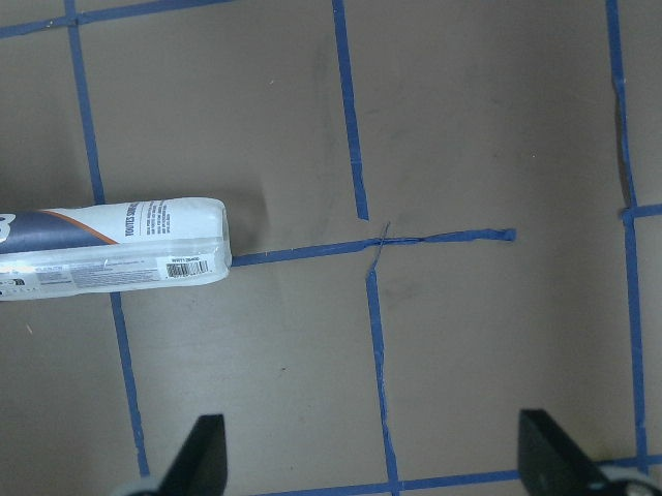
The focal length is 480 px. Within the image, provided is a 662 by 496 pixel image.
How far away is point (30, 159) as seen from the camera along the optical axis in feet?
1.460

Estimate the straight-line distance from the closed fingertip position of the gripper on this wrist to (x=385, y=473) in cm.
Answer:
34.0

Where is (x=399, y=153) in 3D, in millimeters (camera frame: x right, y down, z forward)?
(60, -87, 432)

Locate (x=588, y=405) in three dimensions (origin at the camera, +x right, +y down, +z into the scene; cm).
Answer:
(23.8, 14.5, 44.7)

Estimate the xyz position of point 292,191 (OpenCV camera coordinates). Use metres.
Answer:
(-0.037, -0.053, 0.439)

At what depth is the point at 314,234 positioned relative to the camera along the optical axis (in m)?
0.441

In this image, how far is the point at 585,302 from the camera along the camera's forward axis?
43.8 centimetres

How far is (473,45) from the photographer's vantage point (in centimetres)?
42.1

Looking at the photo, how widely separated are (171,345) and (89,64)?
26.9cm

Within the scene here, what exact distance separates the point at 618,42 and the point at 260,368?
43.4 centimetres

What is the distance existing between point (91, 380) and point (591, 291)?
0.477m

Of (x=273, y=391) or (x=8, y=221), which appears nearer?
(x=8, y=221)

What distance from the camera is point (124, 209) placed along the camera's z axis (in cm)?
38.5

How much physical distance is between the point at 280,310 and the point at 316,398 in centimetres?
9.1

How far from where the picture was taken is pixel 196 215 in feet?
1.249

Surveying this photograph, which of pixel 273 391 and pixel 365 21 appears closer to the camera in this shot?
pixel 365 21

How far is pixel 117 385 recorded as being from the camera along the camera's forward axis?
462mm

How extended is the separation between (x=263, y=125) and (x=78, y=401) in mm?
320

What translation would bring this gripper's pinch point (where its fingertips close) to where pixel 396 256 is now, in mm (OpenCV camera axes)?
(47, -51, 280)

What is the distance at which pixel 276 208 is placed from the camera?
1.446 feet

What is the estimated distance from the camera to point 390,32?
0.423m

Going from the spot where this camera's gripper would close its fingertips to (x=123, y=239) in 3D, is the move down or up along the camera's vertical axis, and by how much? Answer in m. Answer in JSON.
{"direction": "up", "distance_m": 0.066}

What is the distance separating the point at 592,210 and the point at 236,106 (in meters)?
0.333

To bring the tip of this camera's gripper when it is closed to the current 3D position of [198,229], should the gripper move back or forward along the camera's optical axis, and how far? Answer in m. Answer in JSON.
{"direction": "forward", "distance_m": 0.218}

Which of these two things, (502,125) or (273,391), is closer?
(502,125)
